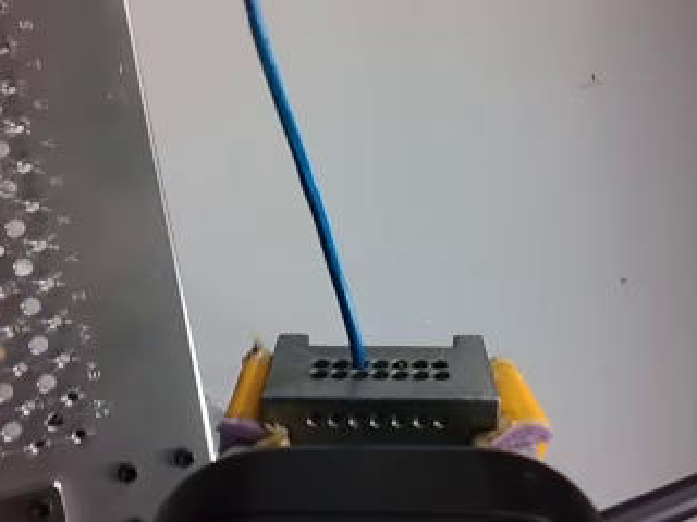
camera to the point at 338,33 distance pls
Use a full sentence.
In camera coordinates, the point at 338,33 has a depth of 113 cm.

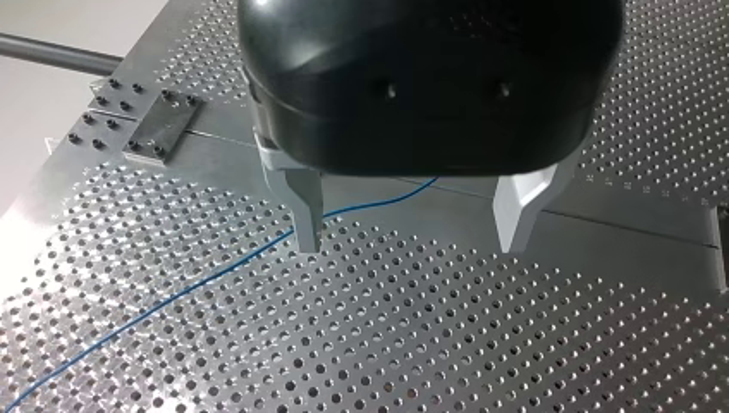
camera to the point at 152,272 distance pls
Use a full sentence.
In camera coordinates, the point at 152,272 has a depth of 49 cm.

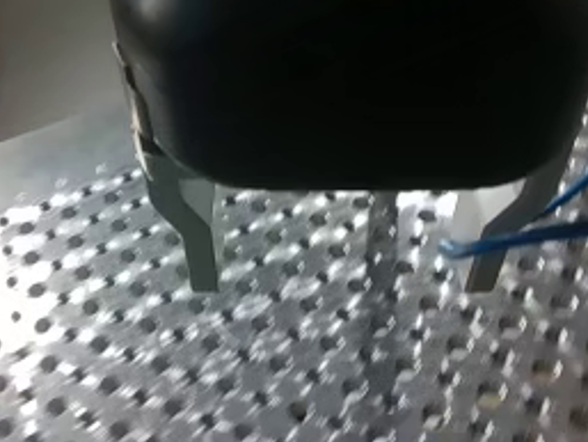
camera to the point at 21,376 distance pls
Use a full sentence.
In camera coordinates, the point at 21,376 has a depth of 26 cm.

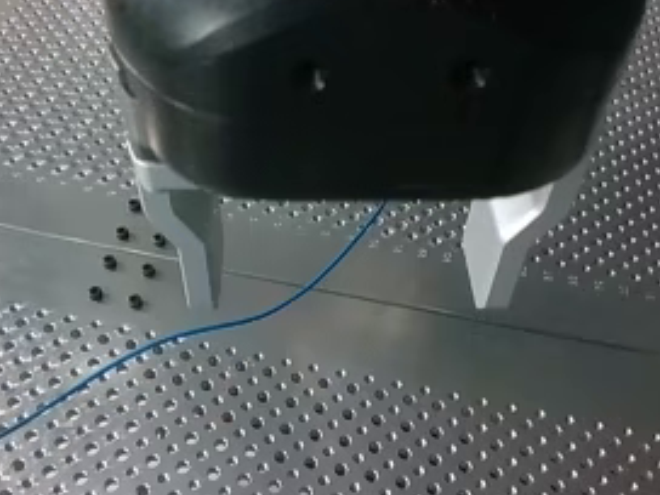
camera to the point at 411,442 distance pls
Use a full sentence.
In camera coordinates, the point at 411,442 has a depth of 49 cm.

